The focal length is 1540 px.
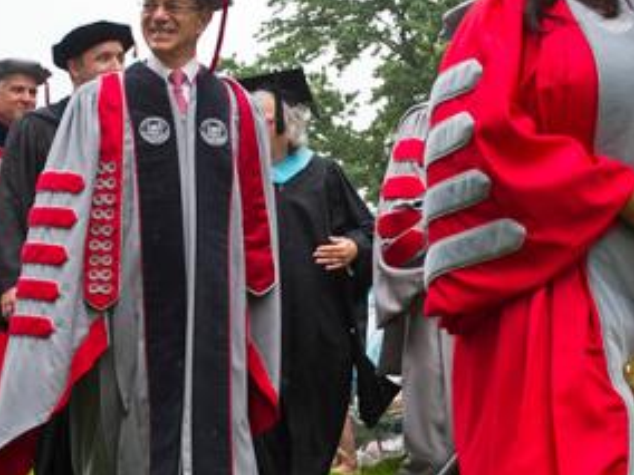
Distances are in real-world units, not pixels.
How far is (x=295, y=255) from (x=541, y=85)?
3.56 meters

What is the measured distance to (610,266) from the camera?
3.30 metres

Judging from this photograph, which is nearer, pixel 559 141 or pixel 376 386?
pixel 559 141

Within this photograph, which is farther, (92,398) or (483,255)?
(92,398)

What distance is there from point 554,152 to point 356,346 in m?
3.73

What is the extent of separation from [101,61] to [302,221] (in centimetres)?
121

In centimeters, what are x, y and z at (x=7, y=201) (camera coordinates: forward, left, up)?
(574, 115, 13)

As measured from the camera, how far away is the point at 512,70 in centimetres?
325

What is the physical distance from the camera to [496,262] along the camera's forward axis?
324cm

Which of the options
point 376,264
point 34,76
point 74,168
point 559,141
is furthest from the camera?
point 34,76

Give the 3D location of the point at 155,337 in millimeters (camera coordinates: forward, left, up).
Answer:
(4973, 522, -325)

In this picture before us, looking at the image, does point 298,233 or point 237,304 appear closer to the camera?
point 237,304

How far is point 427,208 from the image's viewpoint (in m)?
3.38

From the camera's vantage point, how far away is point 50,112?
6040 millimetres

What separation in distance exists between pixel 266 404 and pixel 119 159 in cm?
96

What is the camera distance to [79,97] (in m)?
5.13

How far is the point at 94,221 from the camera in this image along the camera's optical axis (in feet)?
16.4

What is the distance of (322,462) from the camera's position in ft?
21.6

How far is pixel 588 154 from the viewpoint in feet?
10.6

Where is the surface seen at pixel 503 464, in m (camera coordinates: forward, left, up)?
(3.18, -0.39, -0.47)

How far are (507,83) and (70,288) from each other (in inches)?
84.6

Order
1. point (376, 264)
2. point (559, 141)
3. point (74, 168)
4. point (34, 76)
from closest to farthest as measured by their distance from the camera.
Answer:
point (559, 141)
point (74, 168)
point (376, 264)
point (34, 76)

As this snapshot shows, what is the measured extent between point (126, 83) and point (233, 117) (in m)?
0.37
